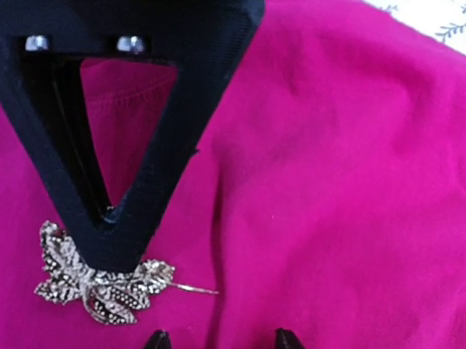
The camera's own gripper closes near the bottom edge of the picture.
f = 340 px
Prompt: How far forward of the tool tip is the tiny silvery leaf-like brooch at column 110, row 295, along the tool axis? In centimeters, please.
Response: about 0.9 cm

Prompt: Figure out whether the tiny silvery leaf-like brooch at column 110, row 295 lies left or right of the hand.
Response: left

